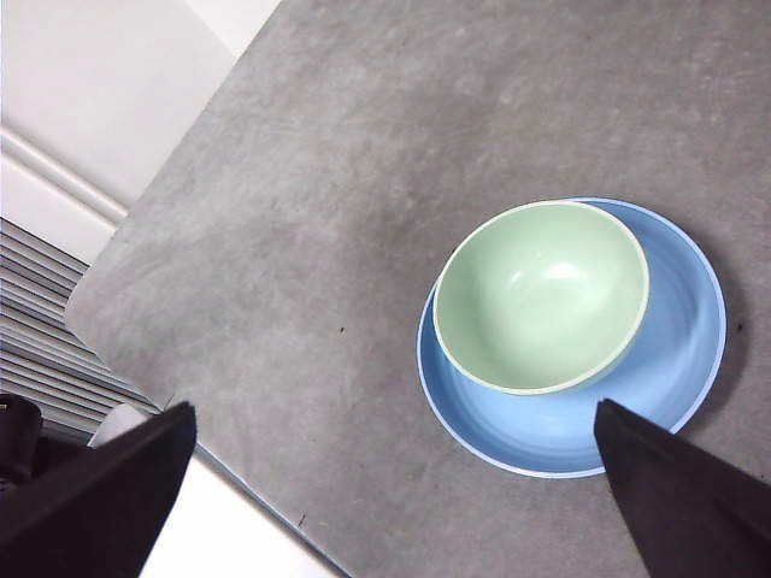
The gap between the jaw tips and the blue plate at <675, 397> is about 26 cm.
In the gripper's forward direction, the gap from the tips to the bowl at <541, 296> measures 26 cm.
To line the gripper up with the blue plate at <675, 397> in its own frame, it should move 16 cm to the right and 10 cm down.
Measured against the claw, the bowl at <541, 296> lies right.
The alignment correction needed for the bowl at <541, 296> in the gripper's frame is 11 cm to the right and 8 cm down.
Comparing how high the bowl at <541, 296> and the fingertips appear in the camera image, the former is higher.
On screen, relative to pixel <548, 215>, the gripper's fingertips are lower.
